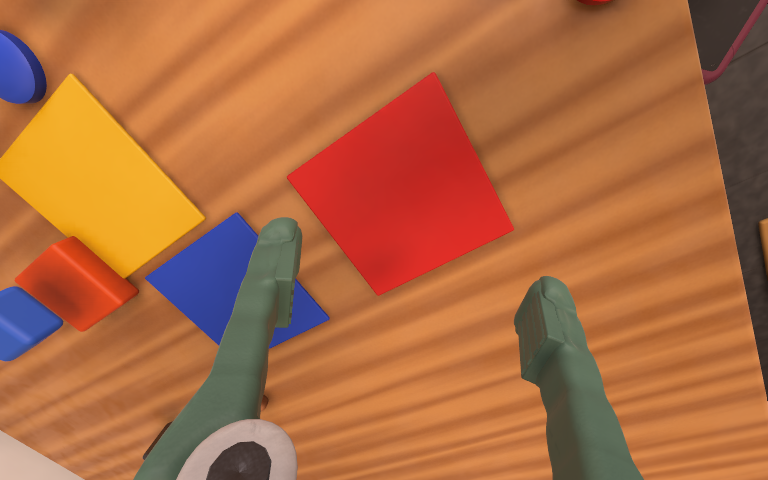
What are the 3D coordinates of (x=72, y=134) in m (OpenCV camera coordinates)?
(-0.258, -0.087, 0.243)

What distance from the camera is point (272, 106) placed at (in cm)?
22.4

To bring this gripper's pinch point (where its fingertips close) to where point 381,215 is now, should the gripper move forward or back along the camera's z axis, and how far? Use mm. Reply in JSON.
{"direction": "forward", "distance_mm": 117}

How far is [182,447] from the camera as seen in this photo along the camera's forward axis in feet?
0.165

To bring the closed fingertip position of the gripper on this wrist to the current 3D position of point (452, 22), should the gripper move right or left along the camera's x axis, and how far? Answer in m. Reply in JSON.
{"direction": "right", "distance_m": 0.032}

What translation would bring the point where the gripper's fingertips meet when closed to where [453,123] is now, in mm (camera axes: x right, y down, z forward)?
(38, -101, 81)

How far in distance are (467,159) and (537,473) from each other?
0.443 m

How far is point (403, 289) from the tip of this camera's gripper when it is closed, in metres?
0.157

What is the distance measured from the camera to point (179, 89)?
8.84 inches

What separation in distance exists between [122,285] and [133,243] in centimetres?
5.3

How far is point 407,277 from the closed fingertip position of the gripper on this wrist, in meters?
0.143

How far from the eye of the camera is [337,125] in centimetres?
22.6

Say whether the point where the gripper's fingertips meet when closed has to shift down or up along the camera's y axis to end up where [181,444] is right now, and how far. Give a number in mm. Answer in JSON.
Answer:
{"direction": "down", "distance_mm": 20}

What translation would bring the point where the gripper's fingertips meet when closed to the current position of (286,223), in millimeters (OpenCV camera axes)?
(-52, -22, -17)

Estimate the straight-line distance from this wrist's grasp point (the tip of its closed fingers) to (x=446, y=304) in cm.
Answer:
17.1

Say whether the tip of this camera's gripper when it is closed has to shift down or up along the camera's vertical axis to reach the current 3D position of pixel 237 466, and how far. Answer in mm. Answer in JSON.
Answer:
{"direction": "down", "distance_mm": 21}

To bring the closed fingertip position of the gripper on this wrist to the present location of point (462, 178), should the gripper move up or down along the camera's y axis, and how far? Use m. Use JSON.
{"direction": "up", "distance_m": 0.064}

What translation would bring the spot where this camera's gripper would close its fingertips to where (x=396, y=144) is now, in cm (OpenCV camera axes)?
(-0.3, -8.8, 9.0)

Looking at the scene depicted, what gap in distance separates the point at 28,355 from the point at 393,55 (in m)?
0.574

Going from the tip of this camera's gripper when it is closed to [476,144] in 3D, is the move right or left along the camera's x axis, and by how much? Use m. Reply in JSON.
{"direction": "right", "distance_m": 0.058}
